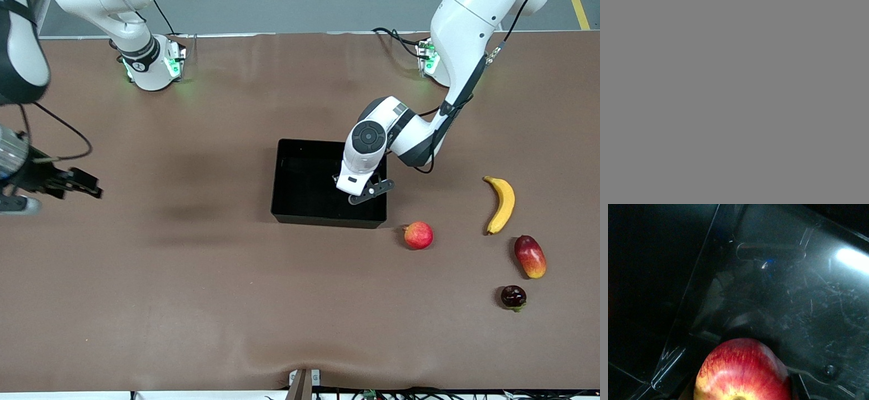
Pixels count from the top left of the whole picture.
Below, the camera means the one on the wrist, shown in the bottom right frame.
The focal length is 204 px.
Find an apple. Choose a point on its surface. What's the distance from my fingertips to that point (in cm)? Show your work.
Where the fingertips would meet: pixel (743, 388), depth: about 16.4 cm
Apple: pixel (742, 392), depth: about 12.8 cm
Forward = object depth - fingertip depth = 12.8 - 16.4 = -3.6 cm
Right of the fingertips: about 0.1 cm
Down from the fingertips: about -1.1 cm
Straight-line distance = sqrt(forward^2 + right^2 + down^2) = sqrt((-3.6)^2 + 0.1^2 + (-1.1)^2) = 3.8 cm
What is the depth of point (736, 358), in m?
0.134
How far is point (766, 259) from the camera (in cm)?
16.6
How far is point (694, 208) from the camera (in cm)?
12.9
